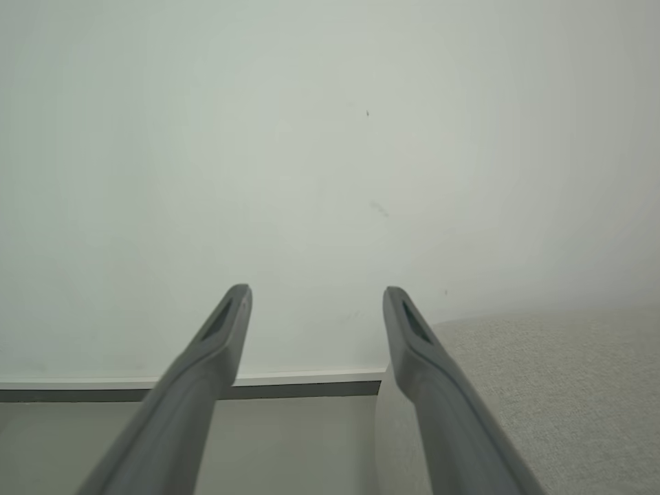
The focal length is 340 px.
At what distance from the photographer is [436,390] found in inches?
2.89

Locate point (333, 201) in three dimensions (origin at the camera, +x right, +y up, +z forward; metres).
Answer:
(0.005, 0.080, 0.583)

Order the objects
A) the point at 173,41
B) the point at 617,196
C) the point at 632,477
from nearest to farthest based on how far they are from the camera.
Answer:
the point at 632,477 < the point at 173,41 < the point at 617,196

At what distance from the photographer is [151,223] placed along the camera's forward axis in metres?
0.59

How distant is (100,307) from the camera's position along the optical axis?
65.2 cm

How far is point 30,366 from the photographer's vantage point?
0.70m

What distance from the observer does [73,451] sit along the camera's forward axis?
24.36 inches

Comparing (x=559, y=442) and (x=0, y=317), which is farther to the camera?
(x=0, y=317)

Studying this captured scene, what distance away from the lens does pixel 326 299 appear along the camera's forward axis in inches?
25.70

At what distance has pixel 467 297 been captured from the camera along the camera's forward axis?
655 millimetres

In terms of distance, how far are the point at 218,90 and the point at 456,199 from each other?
431 mm

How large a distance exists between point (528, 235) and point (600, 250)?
147 millimetres

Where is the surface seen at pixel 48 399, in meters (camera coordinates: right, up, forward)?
(-0.643, -0.347, 0.723)

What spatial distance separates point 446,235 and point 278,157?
0.33 m

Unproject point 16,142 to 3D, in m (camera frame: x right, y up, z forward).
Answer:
(-0.536, 0.180, 0.537)

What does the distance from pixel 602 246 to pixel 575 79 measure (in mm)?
306

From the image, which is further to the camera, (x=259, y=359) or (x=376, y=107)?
(x=259, y=359)

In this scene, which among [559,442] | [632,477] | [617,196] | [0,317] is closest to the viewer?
[632,477]

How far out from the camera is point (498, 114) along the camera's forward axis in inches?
21.04

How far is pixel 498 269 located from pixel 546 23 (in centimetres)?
40.4

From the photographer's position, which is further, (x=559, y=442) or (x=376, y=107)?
(x=376, y=107)

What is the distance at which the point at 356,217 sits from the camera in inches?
23.37

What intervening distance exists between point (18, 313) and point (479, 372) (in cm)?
85.6
